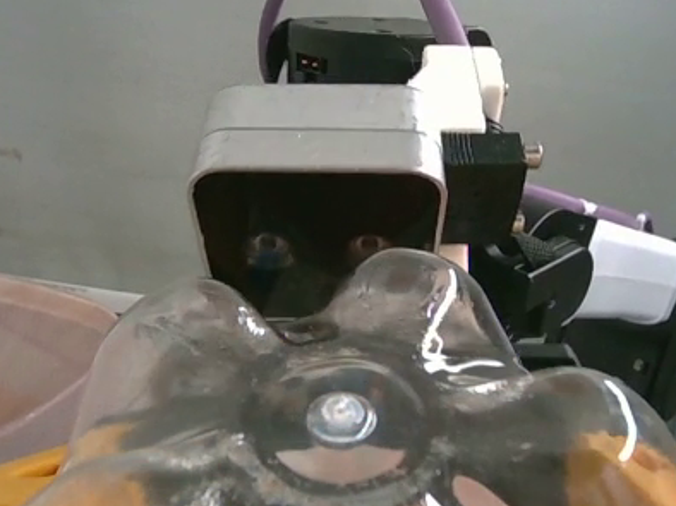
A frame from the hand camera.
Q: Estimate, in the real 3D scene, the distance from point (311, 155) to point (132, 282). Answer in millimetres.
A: 768 mm
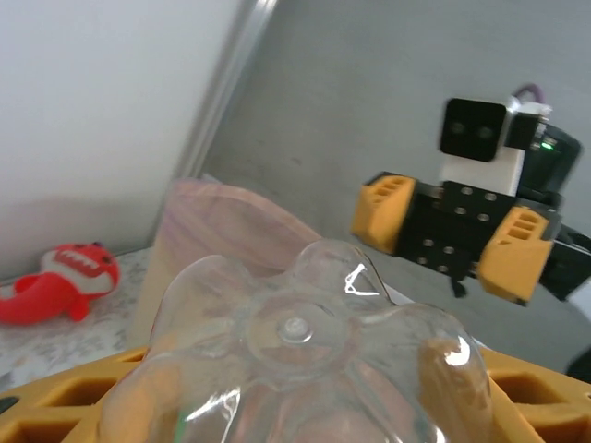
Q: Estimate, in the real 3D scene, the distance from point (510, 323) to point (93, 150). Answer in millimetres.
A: 932 mm
